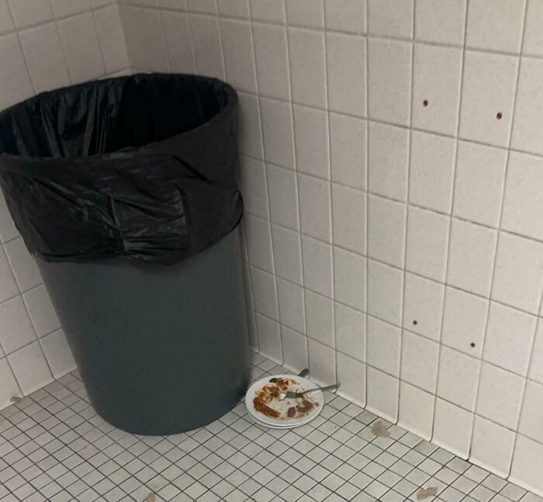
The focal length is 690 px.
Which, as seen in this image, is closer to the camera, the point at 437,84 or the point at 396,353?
the point at 437,84

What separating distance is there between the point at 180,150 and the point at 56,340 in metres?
0.73

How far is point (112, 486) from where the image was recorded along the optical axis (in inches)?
53.4

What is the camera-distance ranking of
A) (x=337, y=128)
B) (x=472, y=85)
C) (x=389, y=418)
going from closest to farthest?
(x=472, y=85) → (x=337, y=128) → (x=389, y=418)

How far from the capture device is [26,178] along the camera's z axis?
1.11 meters

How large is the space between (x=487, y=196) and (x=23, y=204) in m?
0.76

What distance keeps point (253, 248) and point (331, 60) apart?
50 cm

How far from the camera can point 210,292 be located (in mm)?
1333

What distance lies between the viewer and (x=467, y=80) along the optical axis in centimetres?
101

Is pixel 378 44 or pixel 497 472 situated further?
pixel 497 472

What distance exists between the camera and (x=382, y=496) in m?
1.28

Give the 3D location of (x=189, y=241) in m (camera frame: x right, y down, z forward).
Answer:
(-0.14, -0.02, 1.20)

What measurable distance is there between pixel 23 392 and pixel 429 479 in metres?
0.93

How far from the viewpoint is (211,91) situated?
134 centimetres

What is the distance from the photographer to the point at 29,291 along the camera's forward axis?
1547mm

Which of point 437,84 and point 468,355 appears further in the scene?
point 468,355

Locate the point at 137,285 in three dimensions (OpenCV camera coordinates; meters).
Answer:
(-0.24, 0.06, 1.24)

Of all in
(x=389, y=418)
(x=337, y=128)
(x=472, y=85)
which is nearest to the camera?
(x=472, y=85)

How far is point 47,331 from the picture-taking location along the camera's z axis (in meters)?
1.61

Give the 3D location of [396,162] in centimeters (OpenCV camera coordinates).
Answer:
(21, -15, 117)

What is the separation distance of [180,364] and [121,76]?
61 centimetres

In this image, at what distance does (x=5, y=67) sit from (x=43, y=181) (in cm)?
41

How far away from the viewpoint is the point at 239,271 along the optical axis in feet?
4.63
